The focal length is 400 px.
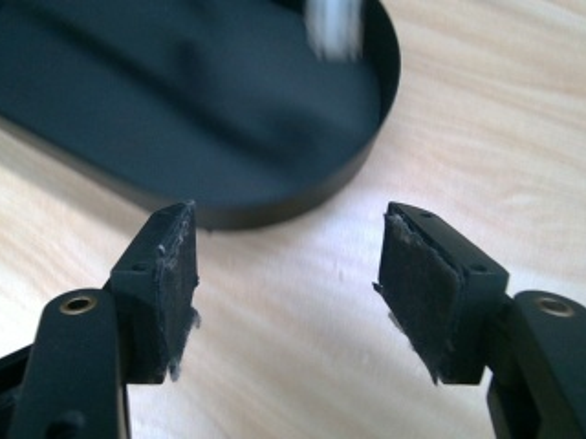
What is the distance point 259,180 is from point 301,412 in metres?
0.102

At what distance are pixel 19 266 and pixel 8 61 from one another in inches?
4.76

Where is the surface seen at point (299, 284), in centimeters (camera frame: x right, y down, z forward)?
(0.2, 2.8, 17.1)

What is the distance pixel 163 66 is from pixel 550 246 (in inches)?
8.15

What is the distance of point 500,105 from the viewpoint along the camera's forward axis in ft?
0.694

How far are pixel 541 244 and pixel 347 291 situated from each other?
0.089 meters

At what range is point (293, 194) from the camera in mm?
154

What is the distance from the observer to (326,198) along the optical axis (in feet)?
0.595

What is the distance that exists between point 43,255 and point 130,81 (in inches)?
3.97

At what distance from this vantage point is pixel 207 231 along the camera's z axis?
0.176m

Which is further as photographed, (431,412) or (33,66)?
(33,66)

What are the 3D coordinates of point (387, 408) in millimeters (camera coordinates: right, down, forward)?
(35, 72, 155)

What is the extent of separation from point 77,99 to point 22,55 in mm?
47

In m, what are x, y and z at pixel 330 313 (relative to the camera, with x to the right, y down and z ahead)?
(0.015, 0.039, 0.167)

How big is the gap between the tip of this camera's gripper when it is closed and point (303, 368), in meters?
0.070

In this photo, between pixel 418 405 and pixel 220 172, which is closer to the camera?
pixel 418 405

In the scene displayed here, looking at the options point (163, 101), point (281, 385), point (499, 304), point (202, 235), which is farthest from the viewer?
point (163, 101)

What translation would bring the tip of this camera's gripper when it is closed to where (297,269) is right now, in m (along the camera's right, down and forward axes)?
(0.003, 0.015, 0.060)

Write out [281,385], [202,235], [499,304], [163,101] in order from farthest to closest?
1. [163,101]
2. [202,235]
3. [281,385]
4. [499,304]

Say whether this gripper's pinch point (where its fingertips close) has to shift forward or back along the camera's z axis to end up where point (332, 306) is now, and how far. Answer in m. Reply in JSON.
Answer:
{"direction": "forward", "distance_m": 0.055}

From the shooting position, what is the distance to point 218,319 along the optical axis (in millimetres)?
163

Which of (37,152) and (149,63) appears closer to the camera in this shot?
(37,152)

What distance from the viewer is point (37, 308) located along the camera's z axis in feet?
0.525

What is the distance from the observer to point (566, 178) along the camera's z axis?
197 mm

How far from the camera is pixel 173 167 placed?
0.621ft

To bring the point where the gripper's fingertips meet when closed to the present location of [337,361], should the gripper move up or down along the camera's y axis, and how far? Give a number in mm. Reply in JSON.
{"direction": "down", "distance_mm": 50}

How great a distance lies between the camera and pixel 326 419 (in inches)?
5.99
